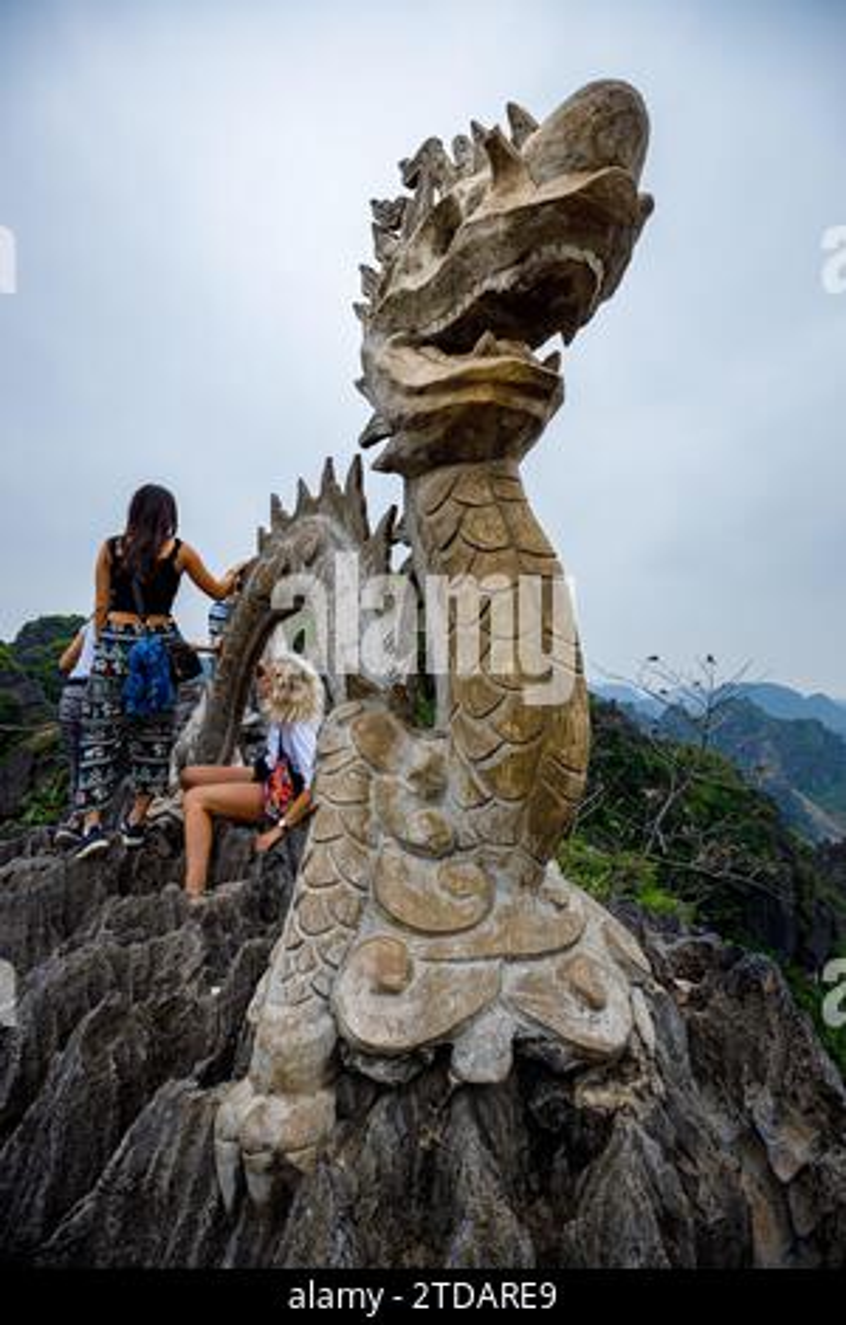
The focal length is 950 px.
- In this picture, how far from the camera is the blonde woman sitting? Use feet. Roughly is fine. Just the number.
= 15
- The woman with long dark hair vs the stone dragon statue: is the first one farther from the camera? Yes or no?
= yes
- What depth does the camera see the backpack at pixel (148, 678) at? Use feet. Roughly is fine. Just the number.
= 14
